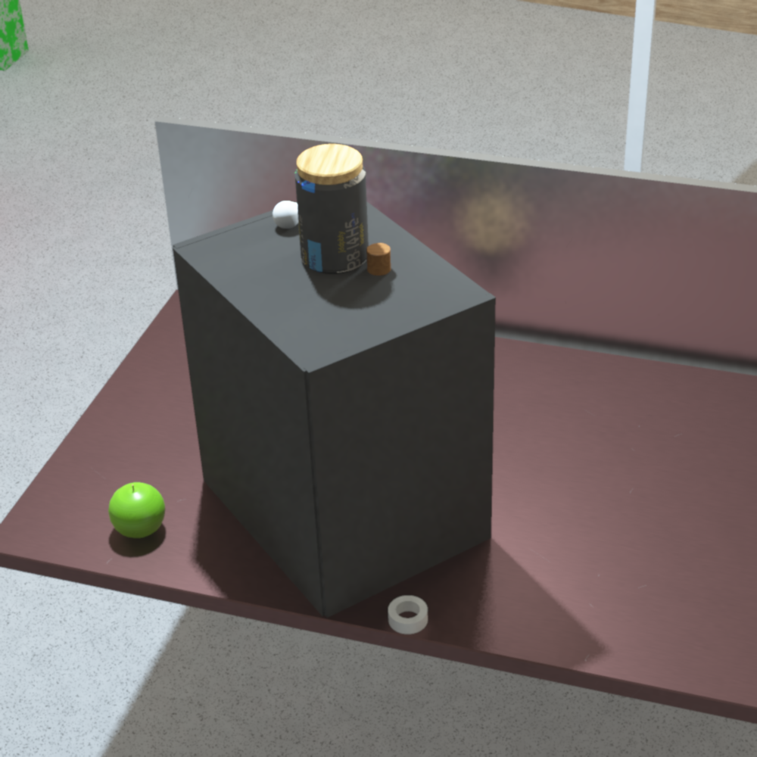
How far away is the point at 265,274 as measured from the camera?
1.927 meters

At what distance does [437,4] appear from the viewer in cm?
550.9

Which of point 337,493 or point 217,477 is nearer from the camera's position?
point 337,493

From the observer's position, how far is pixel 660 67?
5024 millimetres

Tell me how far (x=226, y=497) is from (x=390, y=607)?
32.7 cm

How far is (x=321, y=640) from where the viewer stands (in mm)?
2975

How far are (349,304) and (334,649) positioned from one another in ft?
4.133

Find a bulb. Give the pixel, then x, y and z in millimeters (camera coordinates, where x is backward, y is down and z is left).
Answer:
(285, 214), at (-1991, -218, 123)

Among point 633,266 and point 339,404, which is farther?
point 633,266

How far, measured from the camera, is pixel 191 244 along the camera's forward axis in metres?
1.991

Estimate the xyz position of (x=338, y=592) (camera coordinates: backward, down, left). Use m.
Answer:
(-1.979, 0.282, 0.053)

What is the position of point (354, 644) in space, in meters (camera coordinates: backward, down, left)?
(-2.964, 0.526, 0.047)

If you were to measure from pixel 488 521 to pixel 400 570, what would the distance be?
148 millimetres

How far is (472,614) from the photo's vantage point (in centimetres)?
199.0

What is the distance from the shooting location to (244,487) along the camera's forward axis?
208.0cm

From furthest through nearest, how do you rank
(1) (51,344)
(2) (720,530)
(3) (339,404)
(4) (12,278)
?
(4) (12,278) > (1) (51,344) > (2) (720,530) > (3) (339,404)

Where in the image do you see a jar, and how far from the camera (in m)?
[331, 208], 1.858 m

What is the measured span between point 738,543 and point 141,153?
2998 mm

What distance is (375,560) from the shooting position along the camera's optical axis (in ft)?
6.527
